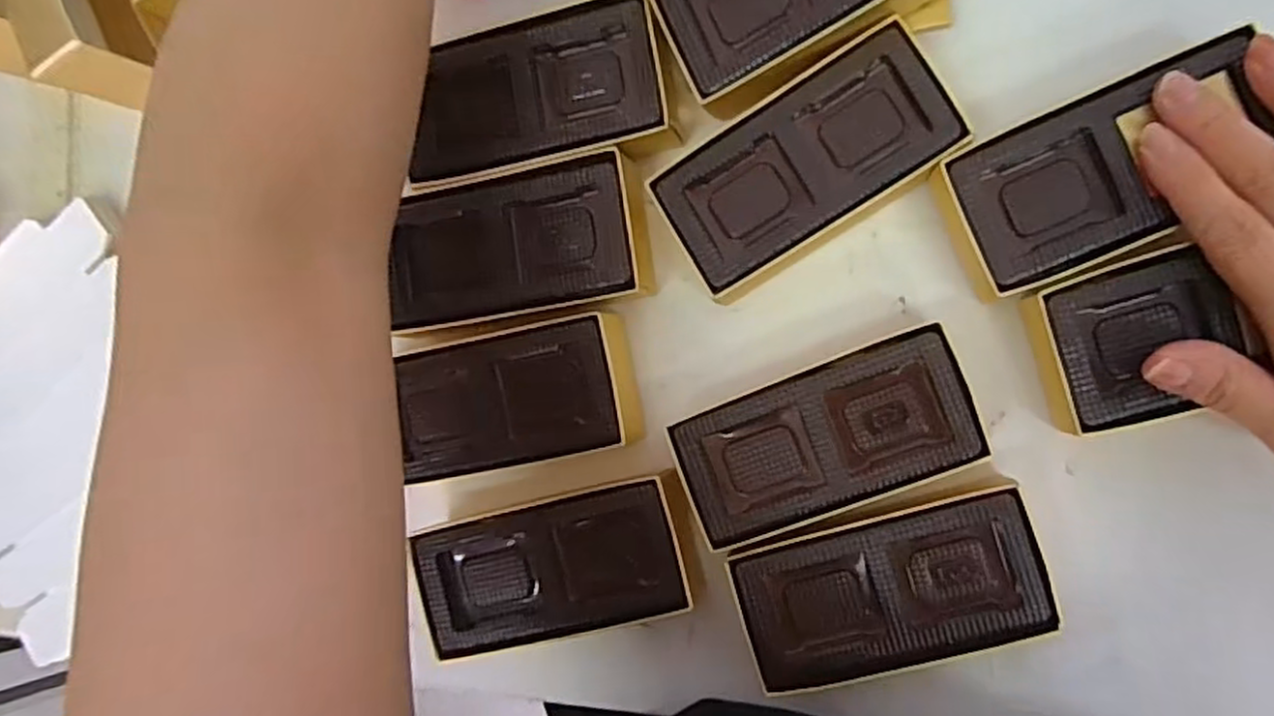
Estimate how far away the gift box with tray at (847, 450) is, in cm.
29.9
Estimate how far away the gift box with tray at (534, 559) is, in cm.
31.8
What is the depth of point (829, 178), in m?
0.281
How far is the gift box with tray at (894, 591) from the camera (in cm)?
29.6
